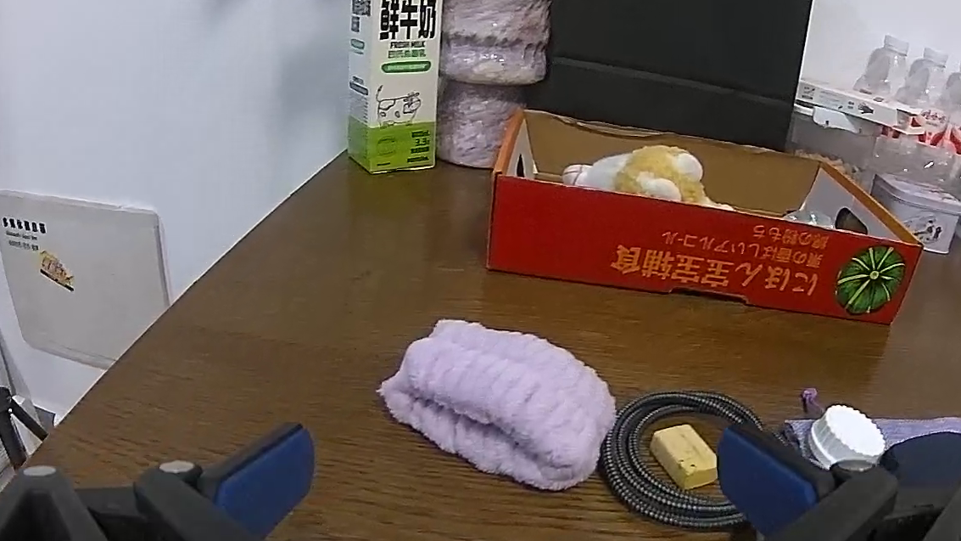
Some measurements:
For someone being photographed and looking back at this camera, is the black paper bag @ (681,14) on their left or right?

left

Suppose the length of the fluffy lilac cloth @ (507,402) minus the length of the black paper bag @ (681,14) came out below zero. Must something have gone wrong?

no

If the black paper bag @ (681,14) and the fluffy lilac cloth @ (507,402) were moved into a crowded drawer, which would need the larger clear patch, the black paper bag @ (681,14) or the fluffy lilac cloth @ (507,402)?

the black paper bag

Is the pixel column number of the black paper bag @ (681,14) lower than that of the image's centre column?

no

